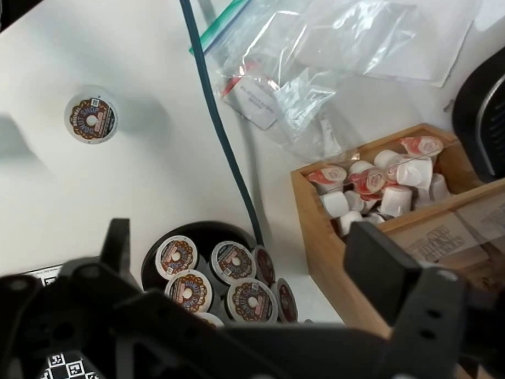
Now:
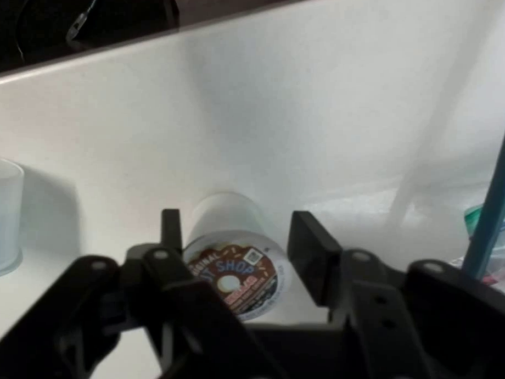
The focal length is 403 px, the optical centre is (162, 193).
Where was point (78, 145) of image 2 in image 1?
[1, 91]
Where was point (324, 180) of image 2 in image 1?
[128, 62]
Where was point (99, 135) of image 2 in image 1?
[9, 82]
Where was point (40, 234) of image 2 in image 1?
[5, 148]
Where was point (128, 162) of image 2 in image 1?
[29, 90]
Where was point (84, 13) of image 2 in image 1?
out of view
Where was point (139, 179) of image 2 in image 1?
[39, 97]
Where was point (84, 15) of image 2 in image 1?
out of view
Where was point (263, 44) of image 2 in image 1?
[62, 7]
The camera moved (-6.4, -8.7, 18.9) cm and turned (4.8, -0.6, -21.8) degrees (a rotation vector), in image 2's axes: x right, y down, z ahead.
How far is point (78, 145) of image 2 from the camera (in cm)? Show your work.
Same point in image 1: (1, 91)
Lens distortion: small
Corrected for the turn = (1, 91) rotated by (-4.8, 0.6, 21.8) degrees = (51, 76)
Parallax in y = 76 − 145 = -69 px
Pixels from centre = 76 − 193 = -117 px
Depth = (focal length × move down − pixels from centre × move ahead) ÷ parallax = (403 × (-8.7) − (-117) × 18.9) ÷ (-69) = (-3506.1 − (-2211.3)) ÷ (-69) = -1294.8 ÷ (-69) = 18.8 cm
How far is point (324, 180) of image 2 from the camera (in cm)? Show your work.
Same point in image 1: (128, 62)
Lens distortion: small
Corrected for the turn = (128, 62) rotated by (-4.8, 0.6, 21.8) degrees = (176, 95)
Parallax in x = 176 − 324 = -148 px
Pixels from centre = 176 − 162 = 14 px
Depth = (focal length × move right − pixels from centre × move ahead) ÷ parallax = (403 × (-6.4) − 14 × 18.9) ÷ (-148) = (-2579.2 − 264.6) ÷ (-148) = -2843.8 ÷ (-148) = 19.2 cm
